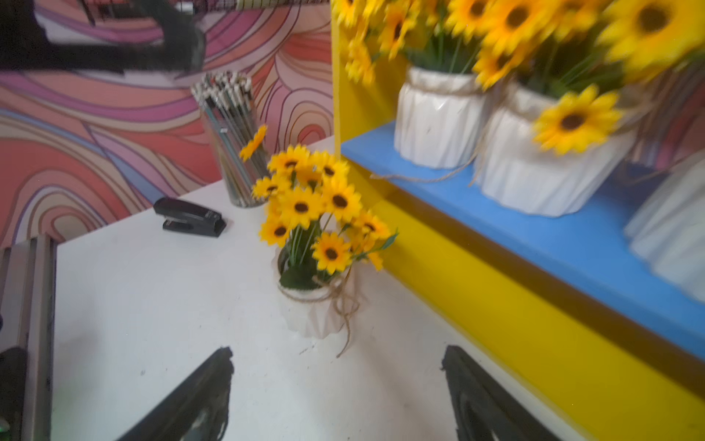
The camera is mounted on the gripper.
**To get my fingers lined up with the freed pot @ <316, 309>, which way and how far do I move sideways? Roughly is fine.**
1 inch left

**If the end effector travels 10 inches straight along where it's pointed, does it stop short of the freed pot @ <316, 309>? Write 1 for yes and 0 for no.**
0

